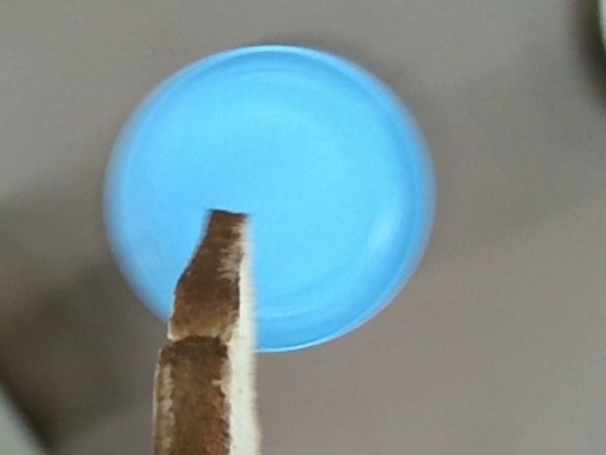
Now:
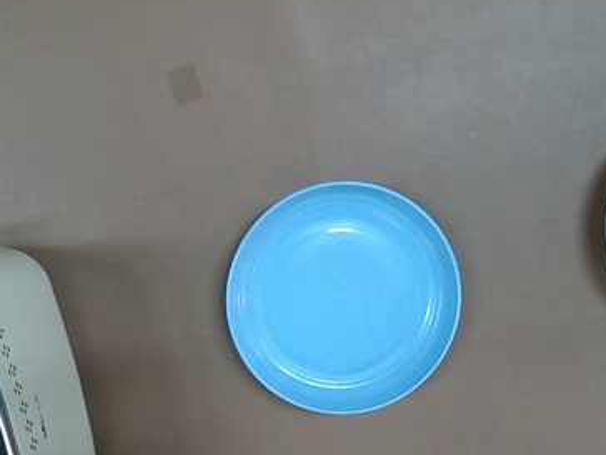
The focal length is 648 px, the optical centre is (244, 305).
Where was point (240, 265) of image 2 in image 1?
[130, 200]
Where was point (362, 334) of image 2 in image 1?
[312, 244]
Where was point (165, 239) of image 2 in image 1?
[31, 185]
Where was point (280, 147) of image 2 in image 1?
[138, 20]
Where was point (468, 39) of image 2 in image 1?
out of view
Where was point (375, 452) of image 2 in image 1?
[364, 373]
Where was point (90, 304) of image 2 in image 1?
out of view
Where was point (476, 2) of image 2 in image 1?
out of view
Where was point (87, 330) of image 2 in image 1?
out of view
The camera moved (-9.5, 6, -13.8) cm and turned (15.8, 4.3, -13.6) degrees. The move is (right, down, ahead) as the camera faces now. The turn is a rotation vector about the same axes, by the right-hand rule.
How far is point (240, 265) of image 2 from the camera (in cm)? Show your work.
Same point in image 1: (130, 200)
Lens distortion: small
With the camera's turn undone = (130, 200) rotated by (-15.8, -4.3, 13.6) degrees = (88, 348)
Disparity in x = 88 - 240 = -152 px
Pixels from centre = 88 - 244 = -156 px
Depth = (focal length × move right - pixels from centre × move ahead) / disparity = (648 × (-9.5) - (-156) × (-13.8)) / (-152) = (-6156 - 2152.8) / (-152) = -8308.8 / (-152) = 54.7 cm
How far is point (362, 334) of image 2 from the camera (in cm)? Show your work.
Same point in image 1: (312, 244)
Lens distortion: small
With the camera's turn undone = (312, 244) rotated by (-15.8, -4.3, 13.6) degrees = (255, 435)
Disparity in x = 255 - 362 = -107 px
Pixels from centre = 255 - 244 = 11 px
Depth = (focal length × move right - pixels from centre × move ahead) / disparity = (648 × (-9.5) - 11 × (-13.8)) / (-107) = (-6156 - (-151.8)) / (-107) = -6004.2 / (-107) = 56.1 cm
